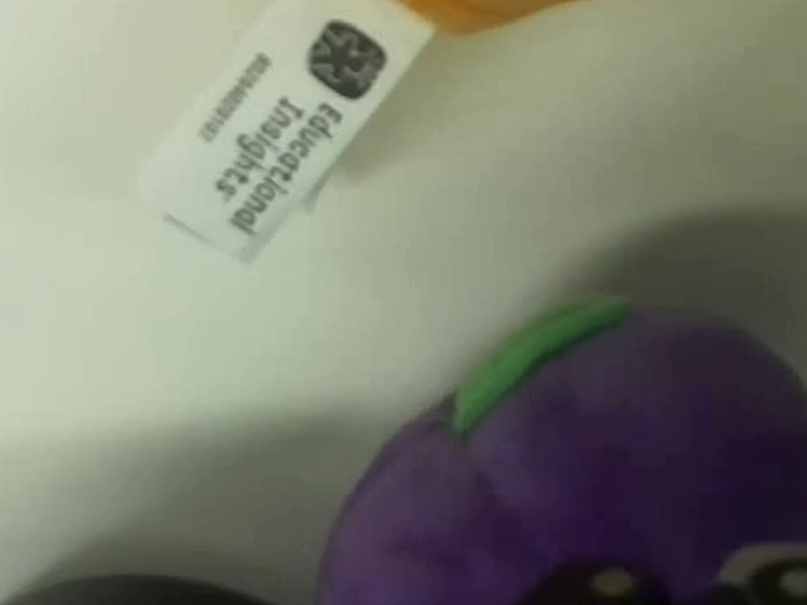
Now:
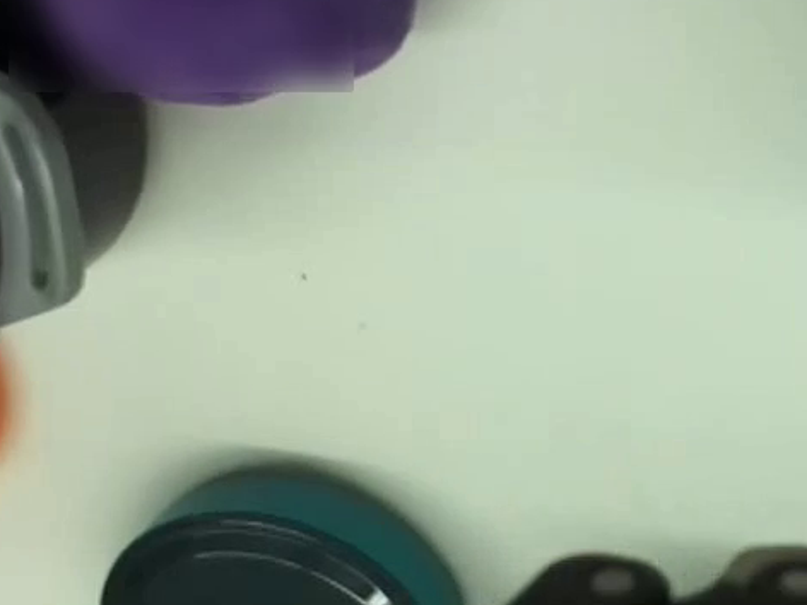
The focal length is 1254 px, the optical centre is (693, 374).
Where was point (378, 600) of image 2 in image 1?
out of view
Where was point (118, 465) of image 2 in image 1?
out of view
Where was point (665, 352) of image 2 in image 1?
out of view
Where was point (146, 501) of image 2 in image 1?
out of view
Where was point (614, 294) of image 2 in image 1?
out of view
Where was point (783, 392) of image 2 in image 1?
out of view
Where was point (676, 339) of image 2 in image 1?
out of view
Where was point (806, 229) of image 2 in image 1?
out of view
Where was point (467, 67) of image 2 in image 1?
out of view
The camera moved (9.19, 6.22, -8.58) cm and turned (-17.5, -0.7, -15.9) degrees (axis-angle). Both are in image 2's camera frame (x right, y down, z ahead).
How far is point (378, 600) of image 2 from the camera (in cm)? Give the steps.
Same point in image 1: out of view, so can't triangulate
Depth ~ 38.4 cm
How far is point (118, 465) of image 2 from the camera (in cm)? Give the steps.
Same point in image 1: out of view, so can't triangulate
Depth ~ 40.8 cm
